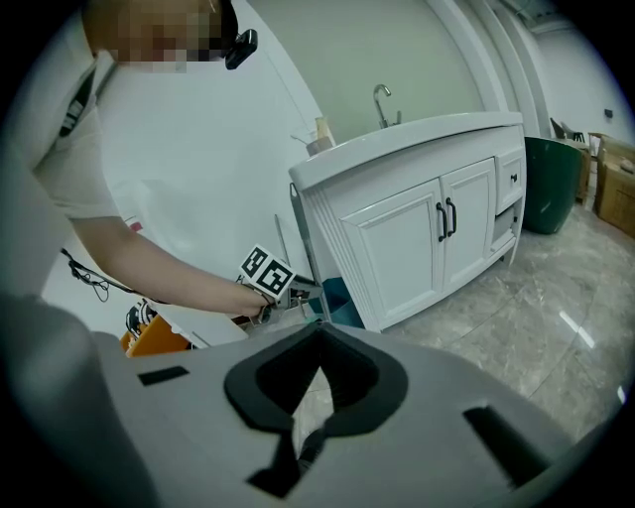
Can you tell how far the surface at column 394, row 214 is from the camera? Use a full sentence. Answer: The surface at column 394, row 214 sits 35.2 centimeters from the camera.
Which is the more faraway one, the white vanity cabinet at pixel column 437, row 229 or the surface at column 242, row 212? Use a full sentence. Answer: Of the white vanity cabinet at pixel column 437, row 229 and the surface at column 242, row 212, the more distant from the viewpoint is the surface at column 242, row 212.
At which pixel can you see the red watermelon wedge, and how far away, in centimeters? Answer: I don't see a red watermelon wedge.
